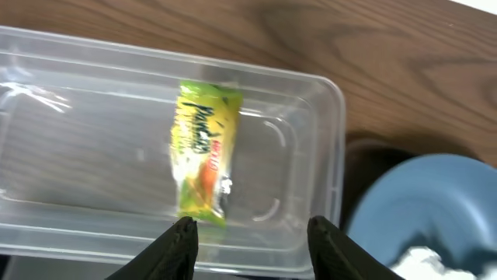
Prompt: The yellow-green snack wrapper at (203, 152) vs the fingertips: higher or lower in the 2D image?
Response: higher

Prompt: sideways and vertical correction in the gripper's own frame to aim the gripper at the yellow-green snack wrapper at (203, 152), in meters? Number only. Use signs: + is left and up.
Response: 0.036, -0.024

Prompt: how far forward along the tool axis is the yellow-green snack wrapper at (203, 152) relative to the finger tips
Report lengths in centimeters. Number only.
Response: 10.4

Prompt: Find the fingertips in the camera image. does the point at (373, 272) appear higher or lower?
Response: lower

